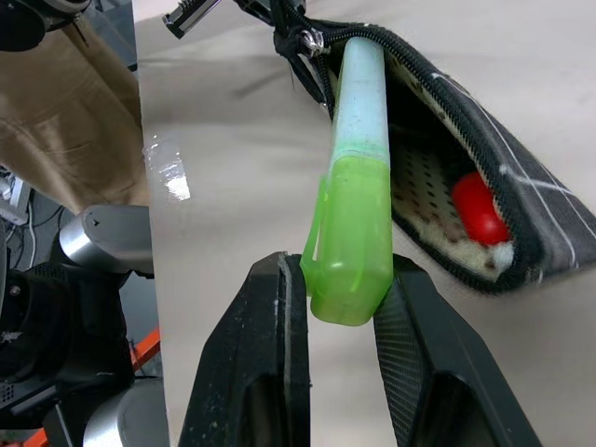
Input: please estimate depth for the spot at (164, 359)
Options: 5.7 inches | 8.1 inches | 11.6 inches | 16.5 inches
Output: 8.1 inches
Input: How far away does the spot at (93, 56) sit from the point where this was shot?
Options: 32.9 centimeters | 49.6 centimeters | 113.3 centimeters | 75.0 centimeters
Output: 75.0 centimeters
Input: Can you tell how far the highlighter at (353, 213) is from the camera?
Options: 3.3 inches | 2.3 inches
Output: 3.3 inches
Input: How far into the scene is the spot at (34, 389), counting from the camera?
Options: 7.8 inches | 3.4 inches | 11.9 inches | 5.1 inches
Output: 11.9 inches
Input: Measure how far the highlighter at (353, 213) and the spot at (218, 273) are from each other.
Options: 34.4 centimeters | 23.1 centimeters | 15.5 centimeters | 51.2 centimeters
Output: 15.5 centimeters
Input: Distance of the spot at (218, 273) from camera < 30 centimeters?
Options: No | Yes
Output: Yes
